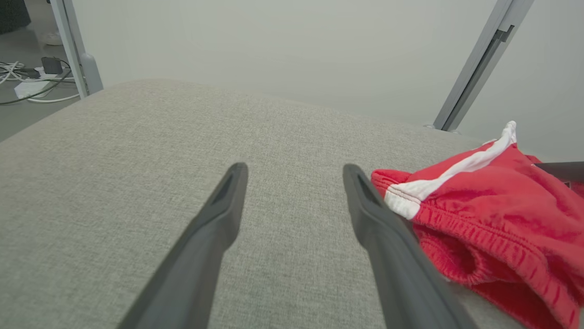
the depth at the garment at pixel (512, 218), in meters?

0.149 meters

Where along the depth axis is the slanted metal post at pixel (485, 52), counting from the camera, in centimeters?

54.0 centimeters

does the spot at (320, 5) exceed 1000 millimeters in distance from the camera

no

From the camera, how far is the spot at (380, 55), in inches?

22.7 inches

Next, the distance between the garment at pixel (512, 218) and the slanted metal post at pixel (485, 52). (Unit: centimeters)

57.6 centimeters

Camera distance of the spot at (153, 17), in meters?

0.622 meters

